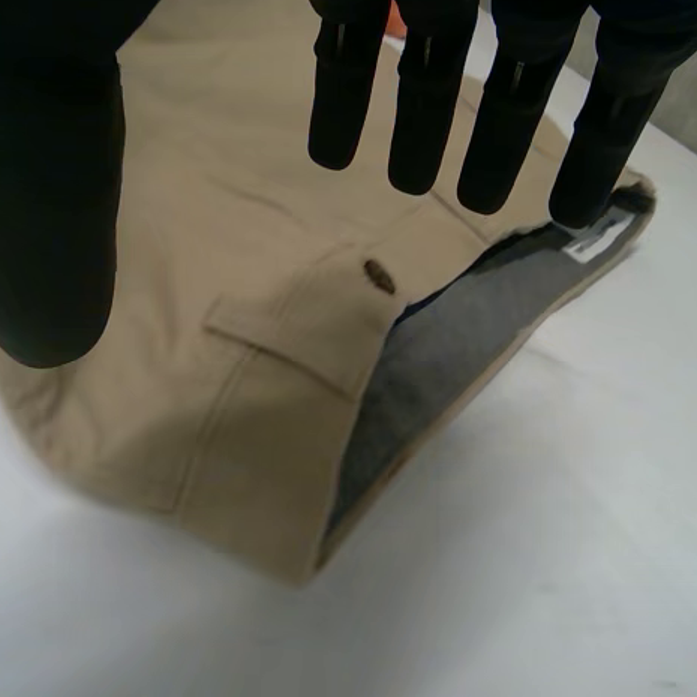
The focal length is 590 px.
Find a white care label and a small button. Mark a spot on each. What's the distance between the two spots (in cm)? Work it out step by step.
White care label: pixel (601, 236), depth ≈ 38.8 cm
Small button: pixel (378, 276), depth ≈ 27.7 cm
Difference in the image plane ≈ 16.0 cm
Depth difference = 38.8 − 27.7 = 11.1 cm
Total distance = √(difference in the image plane² + depth difference²) = √(16.0² + 11.1²) = 19.5 cm
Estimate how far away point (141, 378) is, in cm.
20.0
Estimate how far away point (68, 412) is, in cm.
18.3
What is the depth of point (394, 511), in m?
0.195
